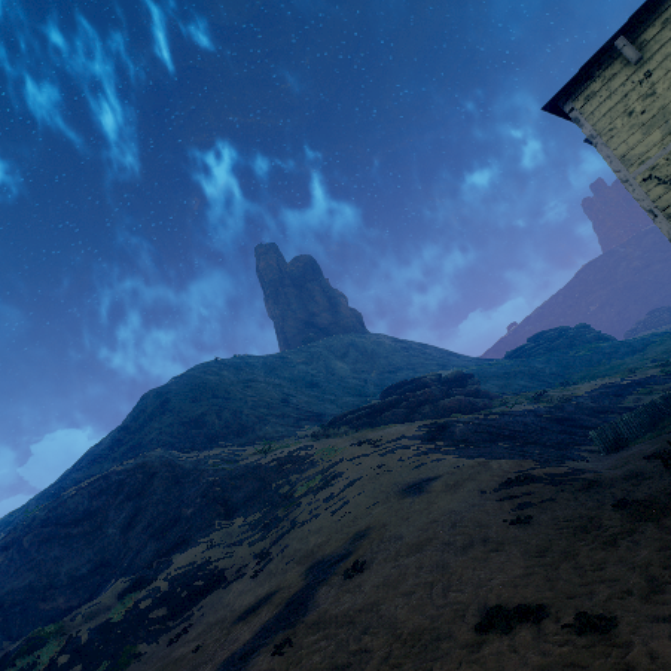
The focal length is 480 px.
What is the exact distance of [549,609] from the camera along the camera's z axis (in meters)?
5.28

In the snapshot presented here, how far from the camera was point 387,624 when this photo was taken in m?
6.89

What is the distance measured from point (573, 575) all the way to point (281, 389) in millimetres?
45582

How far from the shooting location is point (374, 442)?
2169 centimetres

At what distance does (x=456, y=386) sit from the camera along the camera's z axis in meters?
39.7

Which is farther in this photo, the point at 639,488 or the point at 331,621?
the point at 639,488

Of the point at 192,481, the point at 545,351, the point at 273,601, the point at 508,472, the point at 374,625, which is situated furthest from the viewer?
the point at 545,351

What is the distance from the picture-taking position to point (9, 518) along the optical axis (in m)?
44.8

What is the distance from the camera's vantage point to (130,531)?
81.8 ft

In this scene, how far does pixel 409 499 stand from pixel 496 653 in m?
8.98

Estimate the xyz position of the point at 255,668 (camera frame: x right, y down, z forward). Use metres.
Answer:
(-1.34, 5.53, 7.67)

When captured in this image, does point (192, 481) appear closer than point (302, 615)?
No

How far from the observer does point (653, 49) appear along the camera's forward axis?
8.29 m

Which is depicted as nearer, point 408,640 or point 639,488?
point 408,640

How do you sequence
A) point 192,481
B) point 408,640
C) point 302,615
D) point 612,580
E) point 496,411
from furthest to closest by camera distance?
point 496,411, point 192,481, point 302,615, point 408,640, point 612,580

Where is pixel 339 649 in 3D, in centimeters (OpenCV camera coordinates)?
(5, 453, 671)

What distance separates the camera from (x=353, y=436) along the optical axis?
2525 centimetres

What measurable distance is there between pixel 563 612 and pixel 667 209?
6820mm

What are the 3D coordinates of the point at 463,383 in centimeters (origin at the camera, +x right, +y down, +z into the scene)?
(1059, 406, 4000)

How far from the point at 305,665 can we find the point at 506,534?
4.39 meters

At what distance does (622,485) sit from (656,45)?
846 cm

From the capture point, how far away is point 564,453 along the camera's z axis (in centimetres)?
1879

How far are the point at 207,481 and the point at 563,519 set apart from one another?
65.5ft
